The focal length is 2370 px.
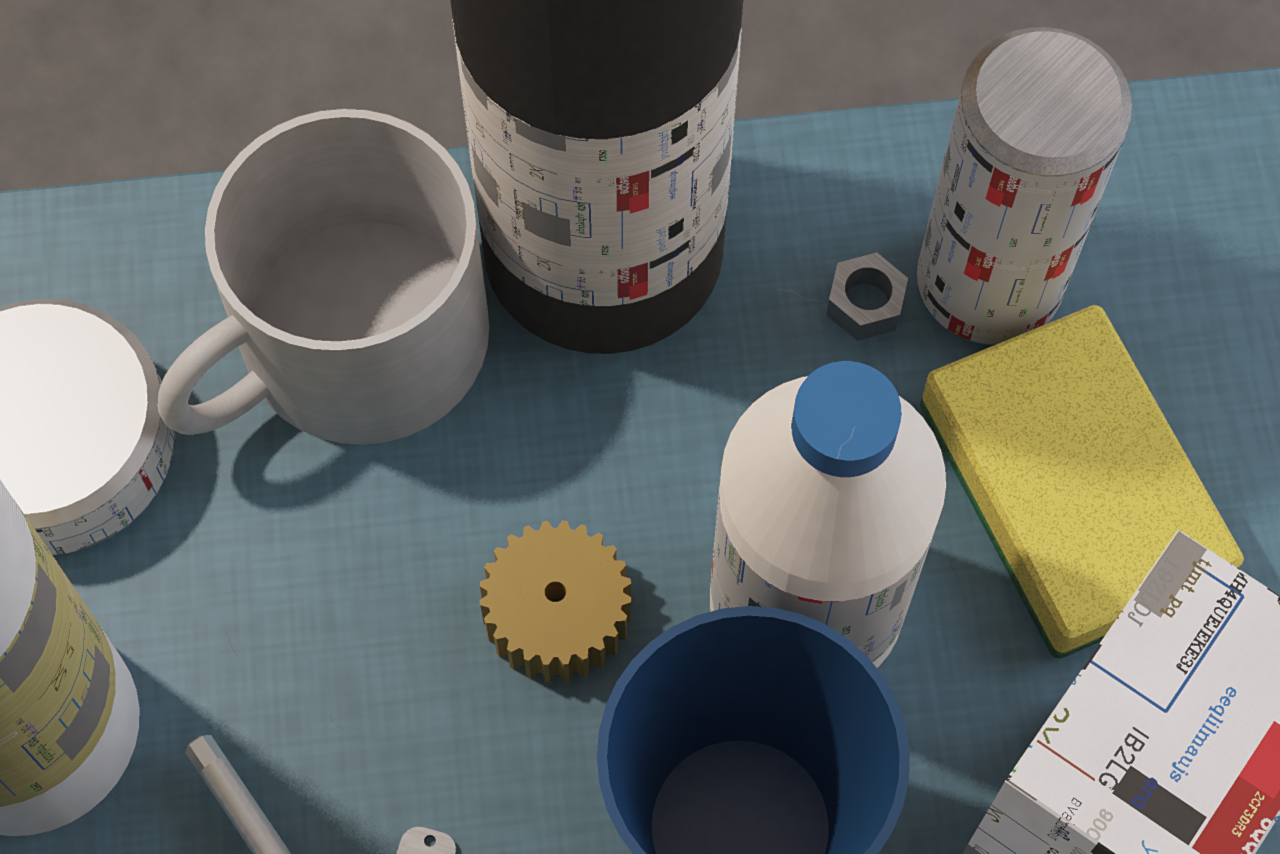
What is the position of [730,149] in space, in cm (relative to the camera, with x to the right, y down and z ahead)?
(3.0, -9.1, 78.2)

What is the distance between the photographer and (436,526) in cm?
82.3

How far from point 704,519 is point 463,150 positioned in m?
0.170

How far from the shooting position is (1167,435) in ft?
2.654

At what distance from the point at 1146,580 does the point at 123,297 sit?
39.7cm

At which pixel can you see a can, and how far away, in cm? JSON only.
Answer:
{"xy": [1021, 182], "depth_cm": 73.7}

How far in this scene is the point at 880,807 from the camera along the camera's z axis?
70.6 cm

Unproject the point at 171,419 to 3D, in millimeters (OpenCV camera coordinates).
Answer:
(-155, -2, 786)

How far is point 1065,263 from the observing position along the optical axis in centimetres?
79.9

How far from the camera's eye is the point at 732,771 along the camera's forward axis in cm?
78.6

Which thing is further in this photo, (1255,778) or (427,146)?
(427,146)

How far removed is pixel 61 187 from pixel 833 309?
0.942ft

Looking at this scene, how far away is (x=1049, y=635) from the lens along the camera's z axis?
0.798m

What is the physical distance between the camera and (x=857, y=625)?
73.5 cm

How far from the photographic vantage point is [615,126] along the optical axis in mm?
699

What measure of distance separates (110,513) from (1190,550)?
364mm

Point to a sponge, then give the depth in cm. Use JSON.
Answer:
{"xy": [1070, 471], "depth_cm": 80.4}

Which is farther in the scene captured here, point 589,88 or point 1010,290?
point 1010,290
